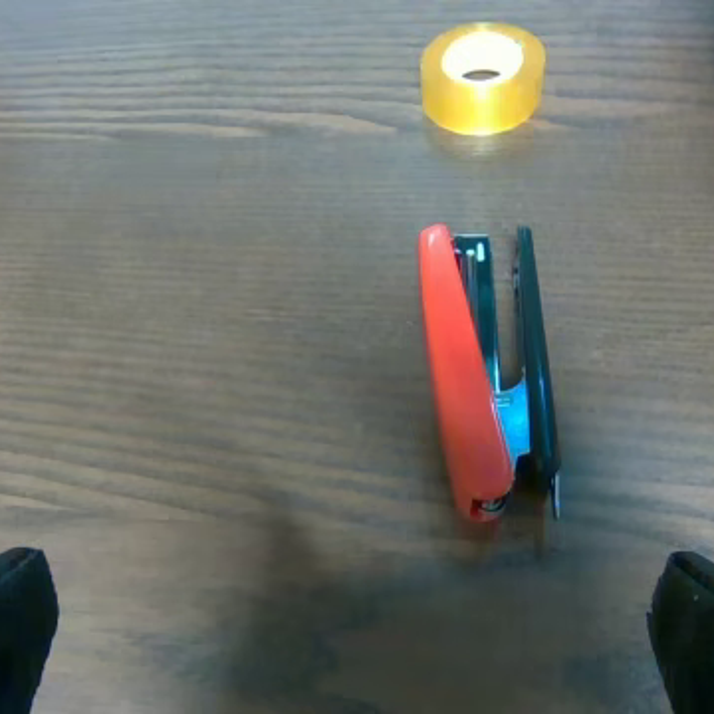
[request] Is the stapler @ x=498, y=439 more than 4.7 in distant from the gripper fingertips along a straight line? (Y/N)
[reply] N
[request] Which side of the tape roll are the jaws on in the picture, left or right?
[reply] left
[request] If the stapler is the reference, is the tape roll closer to the camera or farther away?
[reply] farther
[request] Please state whether the tape roll is down or up from the stapler in the image frame.
[reply] up
